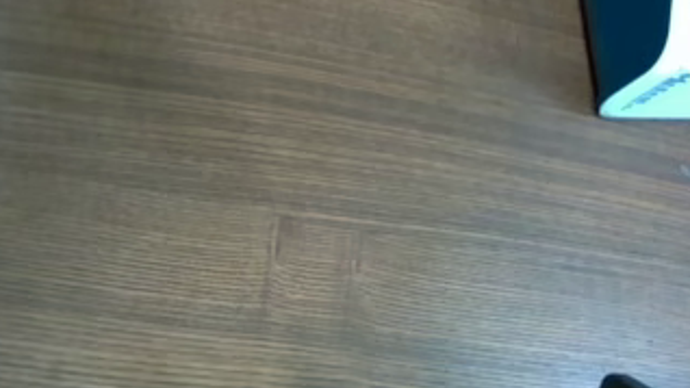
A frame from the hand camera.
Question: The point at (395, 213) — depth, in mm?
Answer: The distance from the camera to the point at (395, 213) is 317 mm.

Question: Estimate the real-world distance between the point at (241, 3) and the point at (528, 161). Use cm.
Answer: Taking depth into account, the point at (241, 3) and the point at (528, 161) are 15 cm apart.

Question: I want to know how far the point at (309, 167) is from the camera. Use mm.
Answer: Seen from the camera, the point at (309, 167) lies at a depth of 305 mm.

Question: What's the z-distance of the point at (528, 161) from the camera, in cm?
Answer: In camera coordinates, the point at (528, 161) has a depth of 35 cm.

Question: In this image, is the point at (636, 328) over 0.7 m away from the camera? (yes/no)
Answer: no

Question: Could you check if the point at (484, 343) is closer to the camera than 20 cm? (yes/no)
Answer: no

